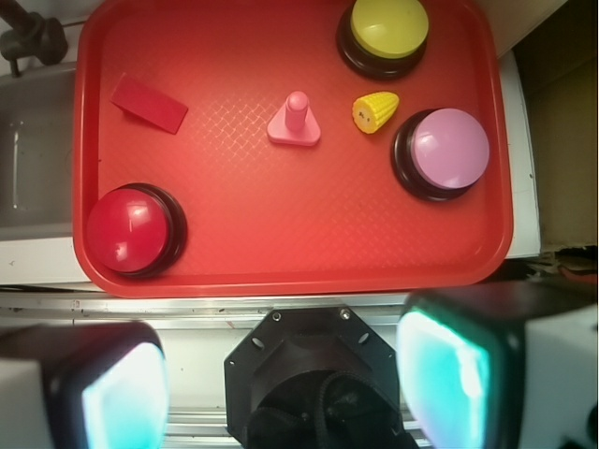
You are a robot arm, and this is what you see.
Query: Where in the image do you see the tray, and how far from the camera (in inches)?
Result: (282, 235), 11.5 in
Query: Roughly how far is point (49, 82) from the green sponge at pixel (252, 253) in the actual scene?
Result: Not in frame
